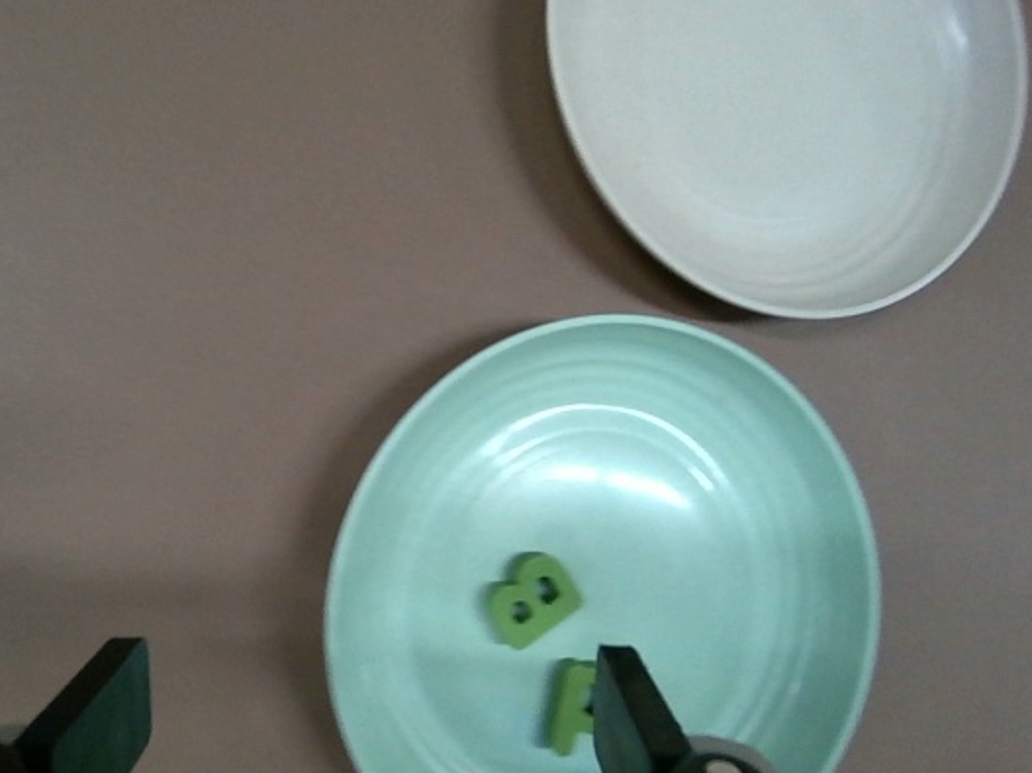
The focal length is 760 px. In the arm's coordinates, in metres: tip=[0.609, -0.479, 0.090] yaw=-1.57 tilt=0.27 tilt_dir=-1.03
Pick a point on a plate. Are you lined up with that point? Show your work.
Plate: pixel (635, 453)
Going straight down, the gripper lands at: (335, 609)
Gap right in the picture: about 0.113 m
Gap up in the picture: about 0.045 m
Picture right, in the arm's axes = (cos(yaw), sin(yaw)) = (cos(-1.57), sin(-1.57)) = (0.001, -1.000)
Picture up, in the arm's axes = (-sin(yaw), cos(yaw)) = (1.000, 0.001)
Move = gap right * picture right + gap up * picture up = 0.113 * (0.001, -1.000) + 0.045 * (1.000, 0.001) = (0.045, -0.113) m
Goal = tip + move = (0.609, -0.479) + (0.045, -0.113) = (0.654, -0.592) m
Length of the move = sqrt(0.045^2 + (-0.113)^2) = 0.122 m
Lined up (within 0.02 m)? 0.122 >= 0.02, so no
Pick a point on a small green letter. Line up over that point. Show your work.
Small green letter: pixel (539, 599)
Going straight down, the gripper lands at: (335, 609)
Gap right in the picture: about 0.072 m
Gap up in the picture: about -0.004 m
Picture right, in the arm's axes = (cos(yaw), sin(yaw)) = (cos(-1.57), sin(-1.57)) = (0.001, -1.000)
Picture up, in the arm's axes = (-sin(yaw), cos(yaw)) = (1.000, 0.001)
Move = gap right * picture right + gap up * picture up = 0.072 * (0.001, -1.000) + (-0.004) * (1.000, 0.001) = (-0.004, -0.072) m
Goal = tip + move = (0.609, -0.479) + (-0.004, -0.072) = (0.605, -0.551) m
Length of the move = sqrt((-0.004)^2 + (-0.072)^2) = 0.072 m
Lined up to begin with (within 0.02 m)? 0.072 >= 0.02, so no
